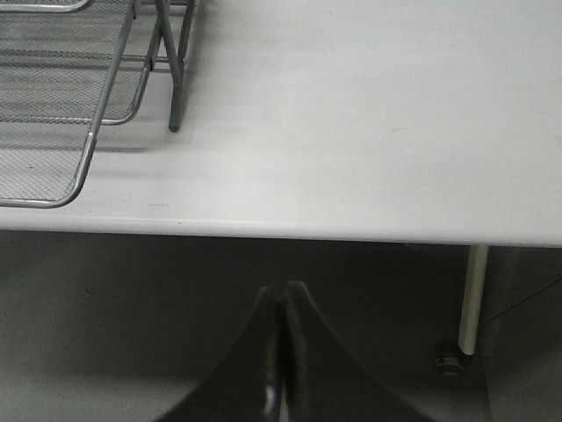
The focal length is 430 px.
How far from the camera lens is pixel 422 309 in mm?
1115

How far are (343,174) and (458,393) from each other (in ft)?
2.692

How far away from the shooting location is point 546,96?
1.645 feet

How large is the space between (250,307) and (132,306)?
31.5cm

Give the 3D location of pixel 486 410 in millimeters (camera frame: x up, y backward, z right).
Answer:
(-478, -997, 477)

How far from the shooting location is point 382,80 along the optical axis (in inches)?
20.23

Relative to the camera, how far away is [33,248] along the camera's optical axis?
1.217m

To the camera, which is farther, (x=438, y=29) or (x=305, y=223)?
(x=438, y=29)

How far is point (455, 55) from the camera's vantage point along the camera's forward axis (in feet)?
1.747

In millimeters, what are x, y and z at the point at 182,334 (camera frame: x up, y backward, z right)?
(-344, -1121, -248)

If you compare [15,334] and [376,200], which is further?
[15,334]

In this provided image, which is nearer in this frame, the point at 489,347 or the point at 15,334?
the point at 489,347

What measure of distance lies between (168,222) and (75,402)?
0.879 meters

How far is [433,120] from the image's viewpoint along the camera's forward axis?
0.484m

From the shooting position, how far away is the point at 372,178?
447 mm

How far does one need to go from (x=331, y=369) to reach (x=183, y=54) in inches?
19.71

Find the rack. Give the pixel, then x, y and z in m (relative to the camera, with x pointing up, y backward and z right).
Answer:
(79, 96), at (0.119, -0.495, -0.226)

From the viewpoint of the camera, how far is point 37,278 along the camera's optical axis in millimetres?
1197
